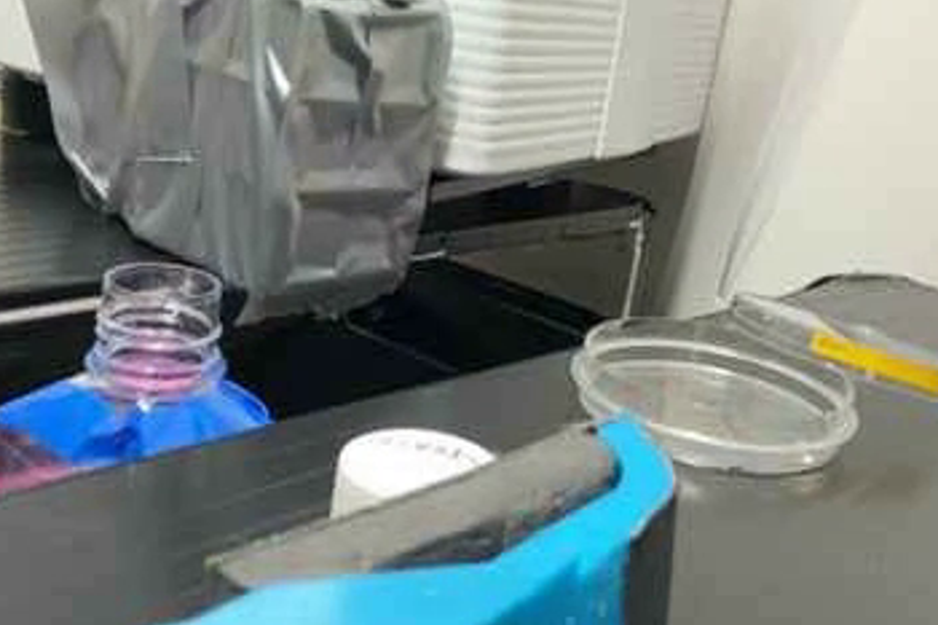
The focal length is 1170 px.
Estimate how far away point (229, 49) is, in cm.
44.0
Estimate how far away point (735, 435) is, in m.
0.374
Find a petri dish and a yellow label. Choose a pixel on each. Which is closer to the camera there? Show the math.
Petri dish: pixel (724, 403), depth ~ 39.8 cm
Yellow label: pixel (842, 350), depth ~ 44.7 cm
Depths: 39.8 < 44.7
Answer: petri dish
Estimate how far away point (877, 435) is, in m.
0.403
